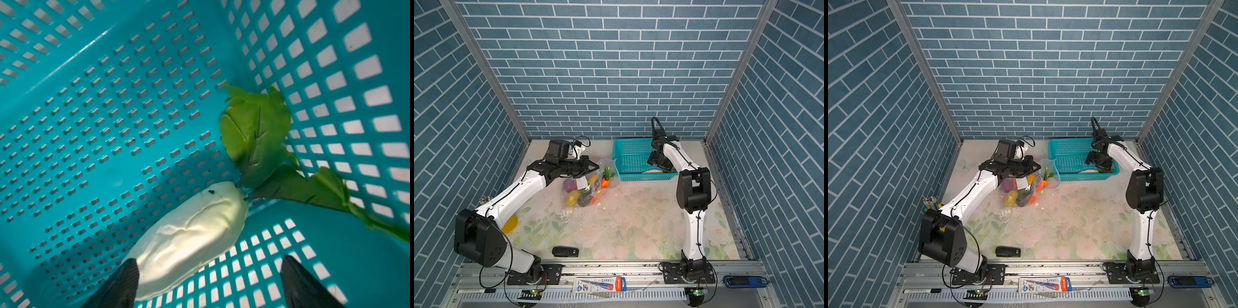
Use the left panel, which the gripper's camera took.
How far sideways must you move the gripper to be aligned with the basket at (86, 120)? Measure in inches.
4 left
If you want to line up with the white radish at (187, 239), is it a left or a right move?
left
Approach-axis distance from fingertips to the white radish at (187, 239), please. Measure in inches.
1
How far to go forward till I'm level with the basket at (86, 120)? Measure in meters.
0.10
